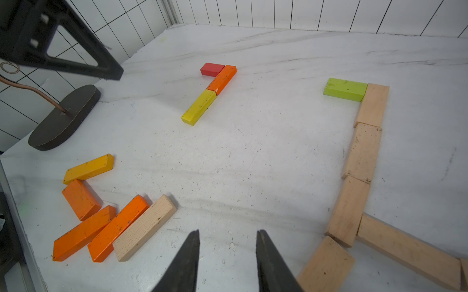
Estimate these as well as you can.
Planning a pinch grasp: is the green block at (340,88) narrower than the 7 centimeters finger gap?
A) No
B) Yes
B) Yes
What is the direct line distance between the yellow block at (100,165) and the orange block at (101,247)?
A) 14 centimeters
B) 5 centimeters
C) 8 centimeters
A) 14 centimeters
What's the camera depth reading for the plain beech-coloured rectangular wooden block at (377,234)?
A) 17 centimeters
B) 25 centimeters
A) 17 centimeters
